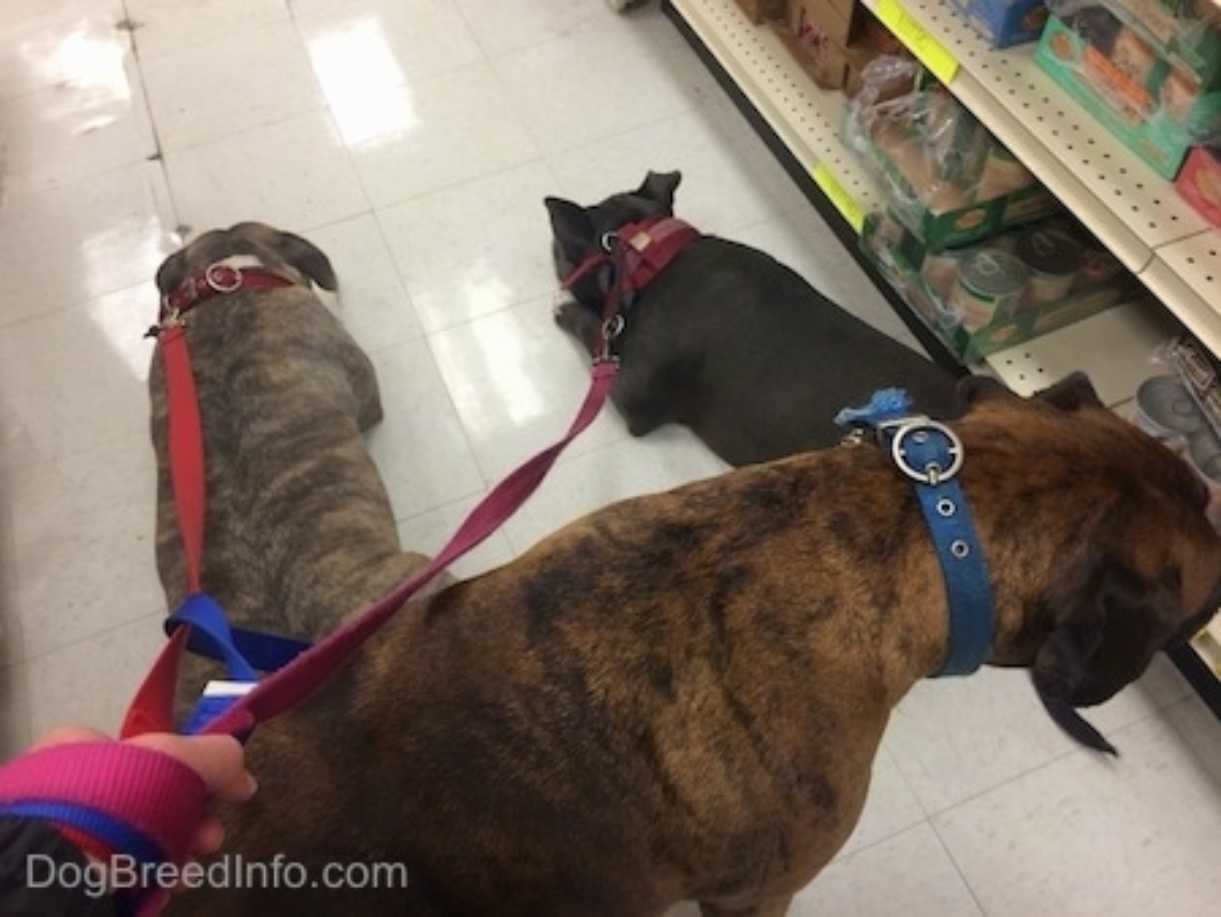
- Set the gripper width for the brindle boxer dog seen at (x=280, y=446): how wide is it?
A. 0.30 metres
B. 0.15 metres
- A
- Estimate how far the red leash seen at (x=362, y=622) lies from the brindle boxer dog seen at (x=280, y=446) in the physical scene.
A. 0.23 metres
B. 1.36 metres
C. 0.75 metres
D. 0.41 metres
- C
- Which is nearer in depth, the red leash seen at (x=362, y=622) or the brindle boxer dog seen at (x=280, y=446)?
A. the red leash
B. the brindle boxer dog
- A
